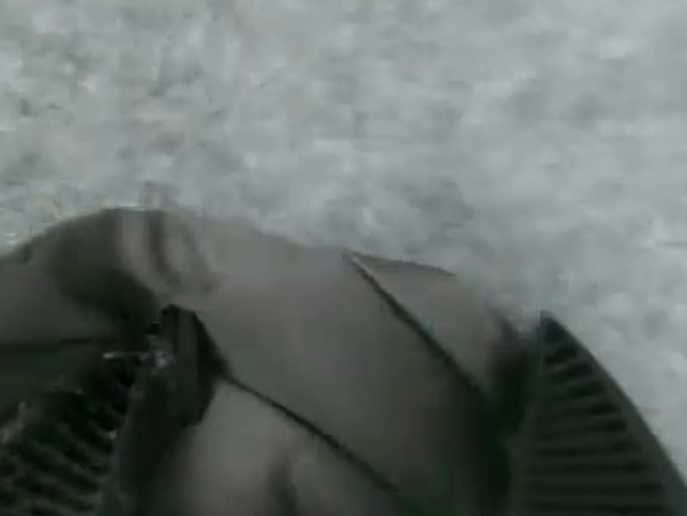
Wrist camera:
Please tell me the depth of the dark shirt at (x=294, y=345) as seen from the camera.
Depth: 0.123 m.
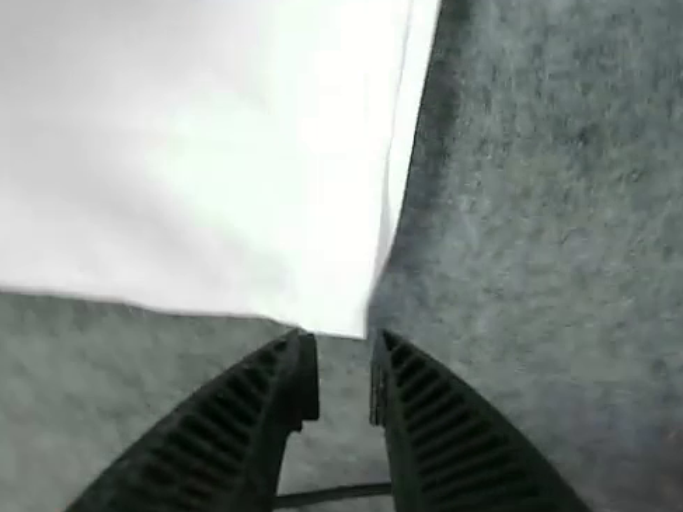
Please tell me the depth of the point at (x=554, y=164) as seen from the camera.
Depth: 0.194 m.
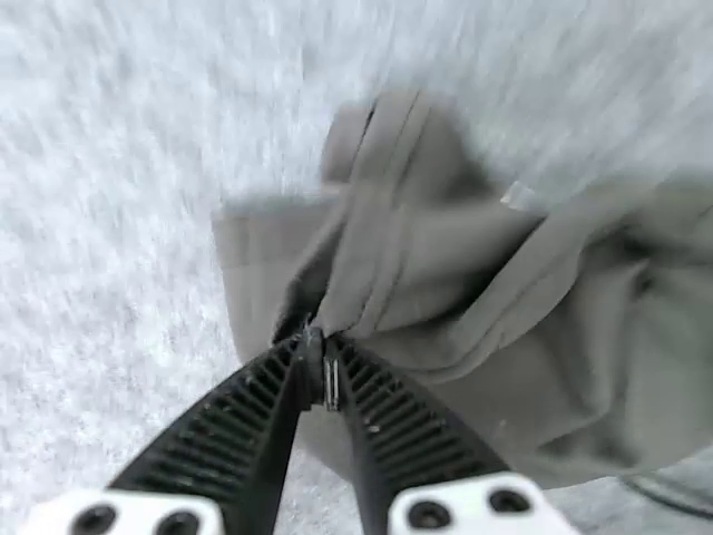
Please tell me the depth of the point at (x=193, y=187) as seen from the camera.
Depth: 0.207 m.
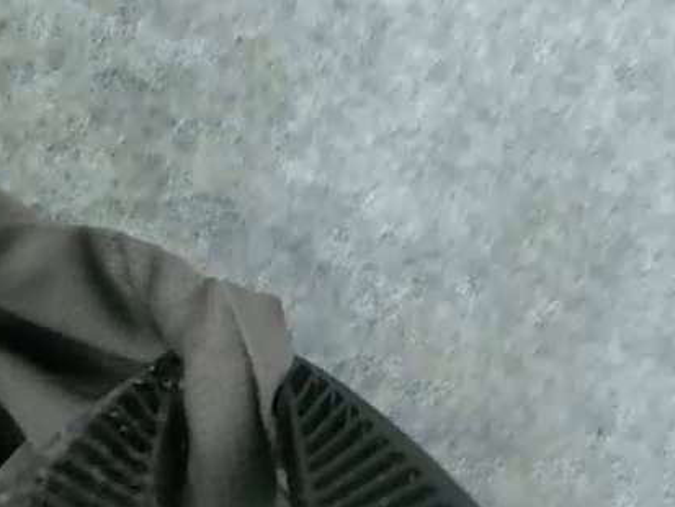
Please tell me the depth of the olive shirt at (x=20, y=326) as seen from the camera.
Depth: 0.153 m.
